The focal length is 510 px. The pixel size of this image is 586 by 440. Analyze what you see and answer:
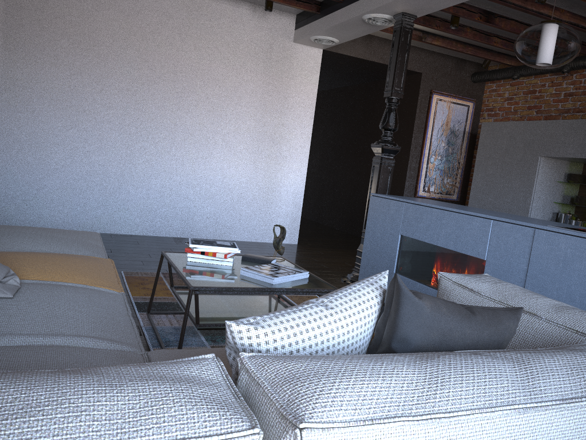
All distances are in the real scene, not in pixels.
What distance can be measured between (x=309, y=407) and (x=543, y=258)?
2.37 meters

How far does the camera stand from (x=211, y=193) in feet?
19.4

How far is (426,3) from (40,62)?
3.69 meters

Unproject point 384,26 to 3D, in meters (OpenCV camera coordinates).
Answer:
(0.86, -1.87, 4.81)

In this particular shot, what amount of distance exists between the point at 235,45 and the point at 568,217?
414cm

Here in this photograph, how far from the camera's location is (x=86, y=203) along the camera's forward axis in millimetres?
5376

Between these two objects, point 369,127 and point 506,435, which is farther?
point 369,127

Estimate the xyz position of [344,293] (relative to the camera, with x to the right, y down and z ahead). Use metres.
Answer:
(0.12, 0.16, 1.17)

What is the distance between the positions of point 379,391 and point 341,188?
782 centimetres

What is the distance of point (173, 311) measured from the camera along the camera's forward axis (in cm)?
303

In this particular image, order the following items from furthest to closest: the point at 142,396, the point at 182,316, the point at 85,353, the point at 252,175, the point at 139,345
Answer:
the point at 252,175
the point at 182,316
the point at 139,345
the point at 85,353
the point at 142,396

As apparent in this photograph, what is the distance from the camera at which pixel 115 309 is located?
6.21ft

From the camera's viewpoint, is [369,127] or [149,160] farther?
[369,127]

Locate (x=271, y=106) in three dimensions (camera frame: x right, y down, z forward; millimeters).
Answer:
(-255, -1388, 6028)

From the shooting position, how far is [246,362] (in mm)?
878

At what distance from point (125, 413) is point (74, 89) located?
5.19 metres

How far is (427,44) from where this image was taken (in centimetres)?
652

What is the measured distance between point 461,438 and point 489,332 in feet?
1.52

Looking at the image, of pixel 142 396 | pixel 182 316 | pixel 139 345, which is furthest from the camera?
pixel 182 316

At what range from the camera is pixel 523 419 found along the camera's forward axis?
0.88 meters

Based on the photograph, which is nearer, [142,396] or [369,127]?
[142,396]

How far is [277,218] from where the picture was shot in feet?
20.6

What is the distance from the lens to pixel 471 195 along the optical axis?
6.38 meters
